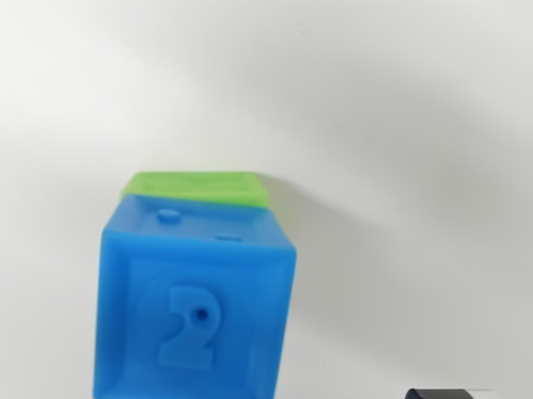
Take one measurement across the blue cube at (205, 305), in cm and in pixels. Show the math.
True size ≈ 5.3 cm
Endpoints: (99, 296), (286, 313)
Size in the image = √((286 − 99)² + (313 − 296)²) = 188 px
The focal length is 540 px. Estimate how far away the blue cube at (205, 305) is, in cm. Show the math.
Depth = focal length × true size ÷ size in the image = 540 × 5.3 ÷ 188 = 15.2 cm
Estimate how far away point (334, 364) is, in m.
0.274
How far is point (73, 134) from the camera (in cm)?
24.2
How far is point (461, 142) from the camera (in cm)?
24.2
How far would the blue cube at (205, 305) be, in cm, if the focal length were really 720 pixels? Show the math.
Depth = focal length × true size ÷ size in the image = 720 × 5.3 ÷ 188 = 20.3 cm
